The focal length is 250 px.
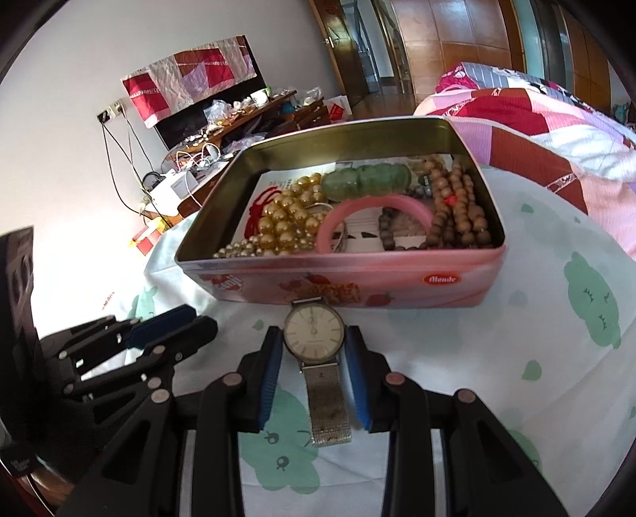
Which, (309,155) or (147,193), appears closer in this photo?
(309,155)

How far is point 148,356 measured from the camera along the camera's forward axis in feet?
0.34

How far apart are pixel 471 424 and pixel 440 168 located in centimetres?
14.8

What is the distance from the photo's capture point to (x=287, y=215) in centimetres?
17.1

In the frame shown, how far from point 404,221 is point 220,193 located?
15.1cm

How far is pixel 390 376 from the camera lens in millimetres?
79

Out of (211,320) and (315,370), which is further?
(211,320)

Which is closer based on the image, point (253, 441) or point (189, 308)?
point (253, 441)

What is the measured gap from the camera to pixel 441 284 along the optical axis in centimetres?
10.1

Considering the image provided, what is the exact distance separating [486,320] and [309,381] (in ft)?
0.33

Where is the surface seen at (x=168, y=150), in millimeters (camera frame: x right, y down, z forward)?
(-784, -667, 1060)

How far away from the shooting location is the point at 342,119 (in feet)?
6.84

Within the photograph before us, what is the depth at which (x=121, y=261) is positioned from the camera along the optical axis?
107.6 cm

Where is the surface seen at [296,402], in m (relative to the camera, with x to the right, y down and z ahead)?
(-0.007, 0.067, 0.112)

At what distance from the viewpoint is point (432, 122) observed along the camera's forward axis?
0.519 ft

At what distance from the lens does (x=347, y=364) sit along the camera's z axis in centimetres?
10.6

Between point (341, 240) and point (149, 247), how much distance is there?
3.982 feet
